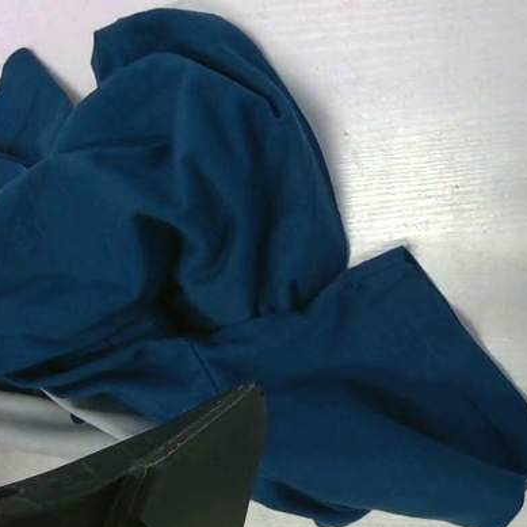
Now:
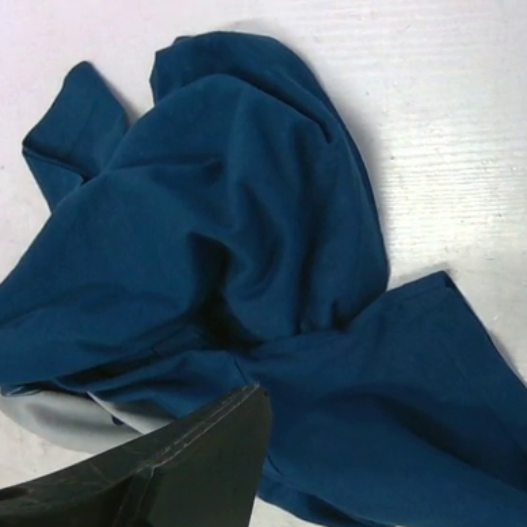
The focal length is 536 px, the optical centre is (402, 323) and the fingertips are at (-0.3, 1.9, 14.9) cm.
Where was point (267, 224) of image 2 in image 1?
[217, 203]
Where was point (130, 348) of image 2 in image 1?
[83, 341]
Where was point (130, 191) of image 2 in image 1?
[73, 175]
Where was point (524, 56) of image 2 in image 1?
[473, 23]
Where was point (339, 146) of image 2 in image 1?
[288, 122]
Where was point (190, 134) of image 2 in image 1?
[134, 116]
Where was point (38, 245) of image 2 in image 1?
out of view
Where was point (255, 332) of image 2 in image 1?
[212, 317]
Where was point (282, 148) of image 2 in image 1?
[229, 125]
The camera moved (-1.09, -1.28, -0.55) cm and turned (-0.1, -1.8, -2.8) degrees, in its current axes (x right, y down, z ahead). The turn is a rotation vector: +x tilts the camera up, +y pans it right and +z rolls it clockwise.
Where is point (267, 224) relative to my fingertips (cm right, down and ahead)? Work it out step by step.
Same point in image 1: (217, 203)
Lens distortion: small
Without the rotation = (217, 203) rotated by (0.1, 1.8, 2.8) degrees = (242, 195)
Shift in y = 195 - 224 = -29 px
Pixels from centre = 195 - 323 = -128 px
Depth = (focal length * move down - pixels from centre * move ahead) / shift = (536 * (-1.28) - (-128) * (-0.55)) / (-29) = (-686.08 - 70.4) / (-29) = -756.48 / (-29) = 26.1 cm
Right of the camera = (x - centre x) * depth / focal length = (267 - 402) * 26.1 / 536 = -6.6 cm
Down from the camera = (y - centre y) * depth / focal length = (224 - 323) * 26.1 / 536 = -4.8 cm
From the fingertips = (right, down, depth) - fingertips = (-6.6, -4.8, 26.1) - (-0.3, 1.9, 14.9) = (-6.3, -6.7, 11.2) cm
Between the fingers? no
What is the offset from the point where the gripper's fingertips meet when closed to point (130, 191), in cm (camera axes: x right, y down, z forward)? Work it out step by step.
Same point in image 1: (73, 175)
Lens distortion: small
Without the rotation = (73, 175) rotated by (0.1, 1.8, 2.8) degrees = (103, 161)
Shift in y = 161 - 191 = -30 px
Pixels from centre = 161 - 323 = -162 px
Depth = (focal length * move down - pixels from centre * move ahead) / shift = (536 * (-1.28) - (-162) * (-0.55)) / (-30) = (-686.08 - 89.1) / (-30) = -775.18 / (-30) = 25.8 cm
Right of the camera = (x - centre x) * depth / focal length = (130 - 402) * 25.8 / 536 = -13.1 cm
Down from the camera = (y - centre y) * depth / focal length = (191 - 323) * 25.8 / 536 = -6.4 cm
From the fingertips = (right, down, depth) - fingertips = (-13.1, -6.4, 25.8) - (-0.3, 1.9, 14.9) = (-12.8, -8.3, 10.9) cm
Between the fingers? no
